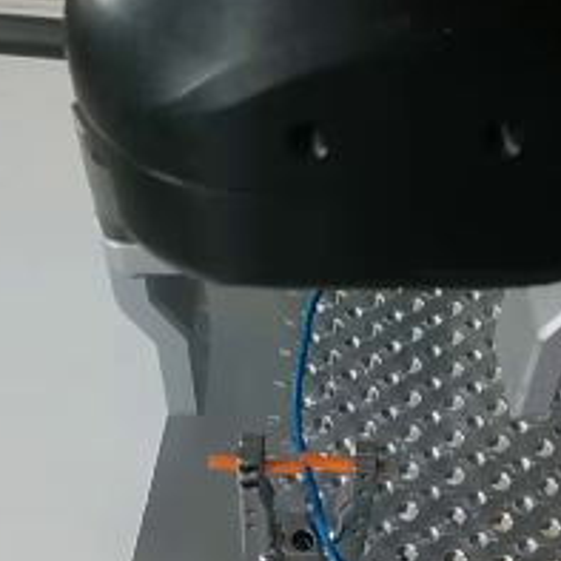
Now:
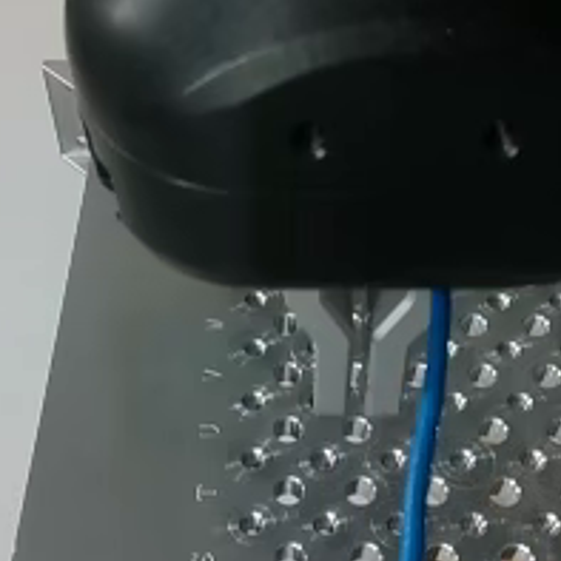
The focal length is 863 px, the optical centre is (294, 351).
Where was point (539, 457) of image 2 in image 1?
[482, 458]
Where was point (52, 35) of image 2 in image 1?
hidden
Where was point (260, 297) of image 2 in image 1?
[315, 337]
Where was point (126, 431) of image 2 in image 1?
[222, 415]
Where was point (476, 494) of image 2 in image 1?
[436, 476]
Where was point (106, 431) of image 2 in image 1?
[210, 413]
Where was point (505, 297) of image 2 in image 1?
[479, 353]
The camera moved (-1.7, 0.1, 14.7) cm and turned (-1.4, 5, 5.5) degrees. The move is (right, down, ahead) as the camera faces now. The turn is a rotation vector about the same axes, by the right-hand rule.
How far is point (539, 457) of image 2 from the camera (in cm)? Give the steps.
In image 1: (482, 458)
Lens distortion: small
With the camera's turn undone = (482, 458) rotated by (1.4, -5, -5.5) degrees = (412, 421)
Disparity in x = 412 - 539 = -127 px
Pixels from centre = 412 - 294 = 118 px
Depth = (focal length * move right - pixels from centre * move ahead) / disparity = (863 * (-1.7) - 118 * 14.7) / (-127) = (-1467.1 - 1734.6) / (-127) = -3201.7 / (-127) = 25.2 cm
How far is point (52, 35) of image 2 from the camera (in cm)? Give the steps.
In image 1: hidden, so can't triangulate
Depth ≈ 41.2 cm
